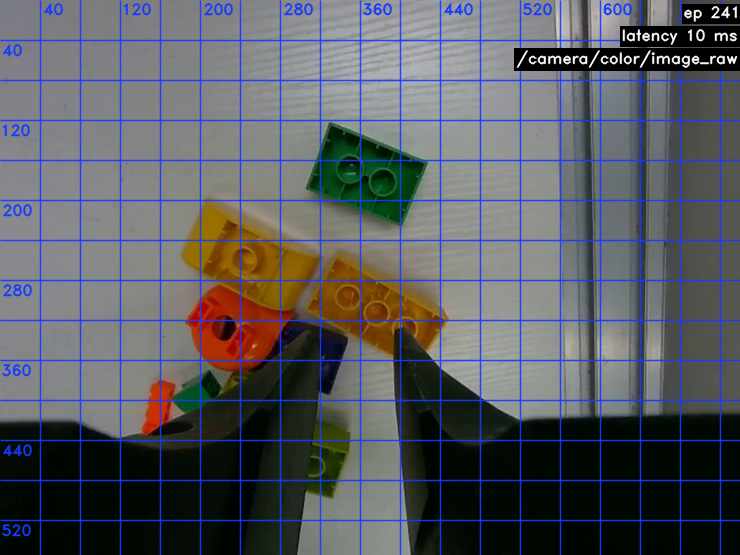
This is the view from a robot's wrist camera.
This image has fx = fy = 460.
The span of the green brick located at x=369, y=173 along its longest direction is 4.7 cm.
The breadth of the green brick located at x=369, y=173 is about 3.2 cm.
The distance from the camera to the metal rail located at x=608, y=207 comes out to 24.7 cm.
